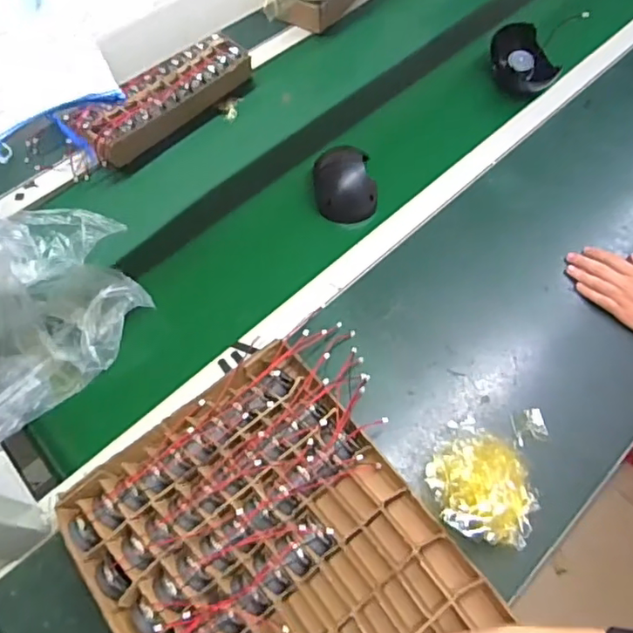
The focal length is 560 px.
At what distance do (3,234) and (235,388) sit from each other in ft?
1.38

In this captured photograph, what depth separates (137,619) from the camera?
601 millimetres

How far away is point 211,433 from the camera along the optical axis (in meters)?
0.67

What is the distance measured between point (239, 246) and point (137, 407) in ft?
0.92

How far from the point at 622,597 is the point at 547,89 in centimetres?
113.7

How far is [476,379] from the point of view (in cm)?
74.4

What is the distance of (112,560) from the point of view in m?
0.62

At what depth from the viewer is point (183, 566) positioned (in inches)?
24.31

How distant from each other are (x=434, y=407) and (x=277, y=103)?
0.62 meters

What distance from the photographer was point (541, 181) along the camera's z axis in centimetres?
87.6

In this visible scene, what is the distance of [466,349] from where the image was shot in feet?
2.50

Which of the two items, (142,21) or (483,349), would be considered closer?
(142,21)

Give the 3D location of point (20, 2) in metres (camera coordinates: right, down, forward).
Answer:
(-0.165, -0.175, 0.301)

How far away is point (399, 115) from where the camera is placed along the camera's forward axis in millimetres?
959

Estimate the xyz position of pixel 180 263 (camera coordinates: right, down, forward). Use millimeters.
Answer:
(-206, -83, 856)

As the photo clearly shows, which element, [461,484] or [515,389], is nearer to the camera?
[461,484]

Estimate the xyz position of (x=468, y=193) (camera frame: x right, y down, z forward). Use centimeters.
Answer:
(23.2, -18.8, 83.5)

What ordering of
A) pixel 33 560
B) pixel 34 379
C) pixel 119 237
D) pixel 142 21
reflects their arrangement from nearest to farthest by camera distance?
pixel 142 21 → pixel 33 560 → pixel 34 379 → pixel 119 237

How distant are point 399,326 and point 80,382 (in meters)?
0.44

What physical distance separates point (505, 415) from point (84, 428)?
0.55m

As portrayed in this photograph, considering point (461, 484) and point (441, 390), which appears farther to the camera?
point (441, 390)

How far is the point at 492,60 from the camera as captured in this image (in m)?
0.95

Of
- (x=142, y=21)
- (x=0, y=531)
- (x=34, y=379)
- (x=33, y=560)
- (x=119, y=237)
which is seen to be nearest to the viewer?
(x=142, y=21)
